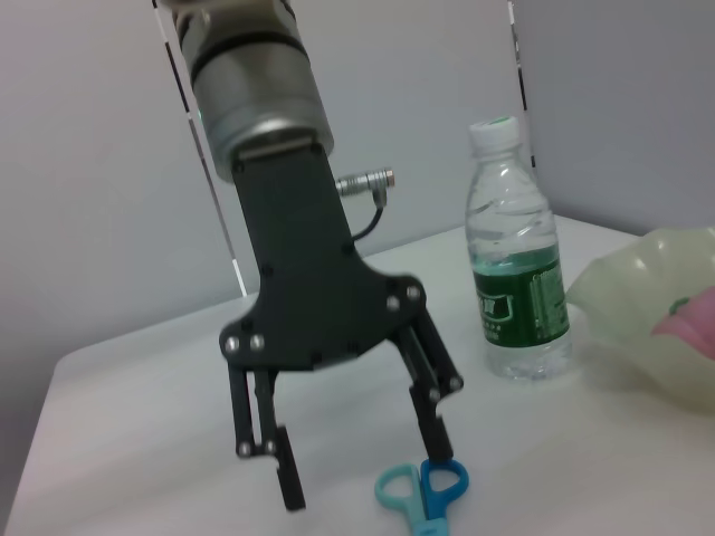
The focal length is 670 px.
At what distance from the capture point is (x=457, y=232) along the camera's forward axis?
0.859 m

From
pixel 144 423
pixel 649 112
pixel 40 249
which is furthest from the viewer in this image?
pixel 40 249

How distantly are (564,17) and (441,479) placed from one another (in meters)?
0.543

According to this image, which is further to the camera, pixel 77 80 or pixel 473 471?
pixel 77 80

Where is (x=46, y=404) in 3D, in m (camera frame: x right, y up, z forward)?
(-0.294, -0.125, 0.632)

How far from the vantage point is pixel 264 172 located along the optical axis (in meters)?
0.287

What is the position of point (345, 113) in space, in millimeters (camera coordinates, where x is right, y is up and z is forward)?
(-22, 185, 802)

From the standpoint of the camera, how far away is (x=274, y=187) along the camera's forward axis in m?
0.286

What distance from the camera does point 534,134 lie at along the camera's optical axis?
0.862m

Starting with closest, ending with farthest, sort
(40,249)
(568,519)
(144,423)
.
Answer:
1. (568,519)
2. (144,423)
3. (40,249)

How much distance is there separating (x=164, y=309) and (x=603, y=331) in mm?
544

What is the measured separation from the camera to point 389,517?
37.0 centimetres

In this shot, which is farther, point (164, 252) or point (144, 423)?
point (164, 252)

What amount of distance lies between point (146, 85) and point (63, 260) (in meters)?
0.215

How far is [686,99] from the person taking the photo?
1.944 feet

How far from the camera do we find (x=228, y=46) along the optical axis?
293 millimetres

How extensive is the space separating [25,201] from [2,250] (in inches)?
2.33

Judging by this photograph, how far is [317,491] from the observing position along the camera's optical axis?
1.337 feet

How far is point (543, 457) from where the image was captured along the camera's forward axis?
1.280 ft

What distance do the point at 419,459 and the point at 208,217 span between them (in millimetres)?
470

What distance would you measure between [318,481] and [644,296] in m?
0.266

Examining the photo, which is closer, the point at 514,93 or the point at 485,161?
the point at 485,161

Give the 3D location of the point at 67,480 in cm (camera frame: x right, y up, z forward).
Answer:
(-21.2, -15.1, 48.8)
